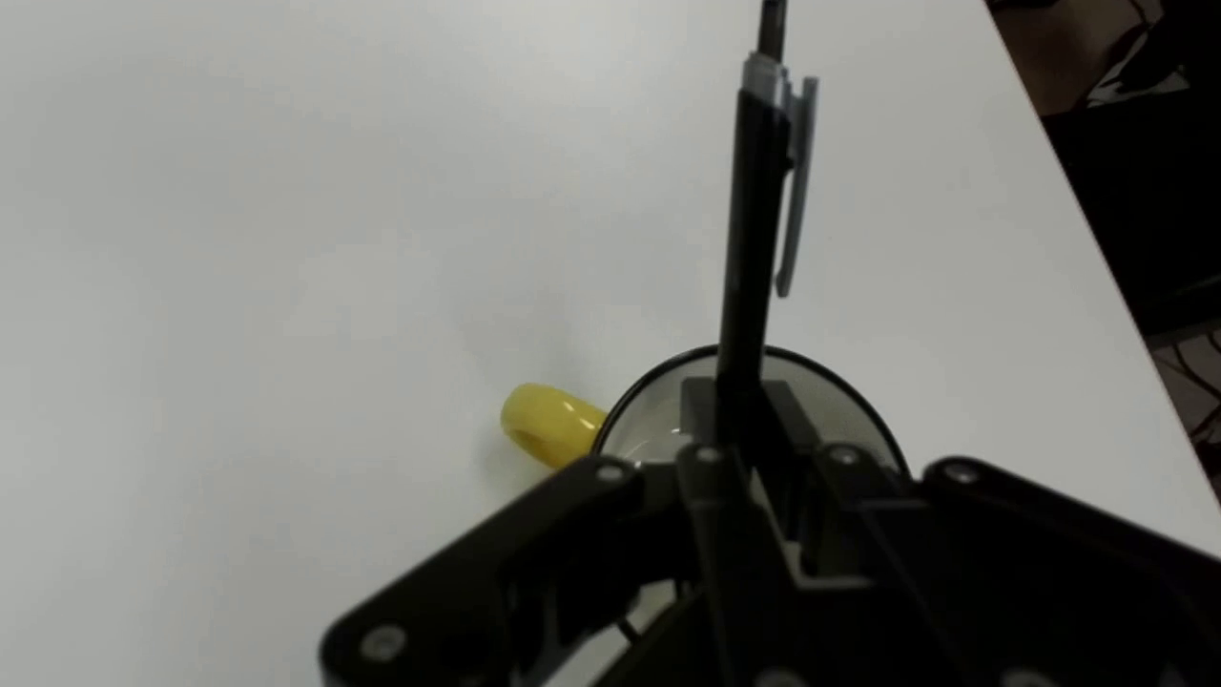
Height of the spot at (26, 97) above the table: 0.000 m
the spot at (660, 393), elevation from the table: 0.088 m
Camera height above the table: 0.281 m
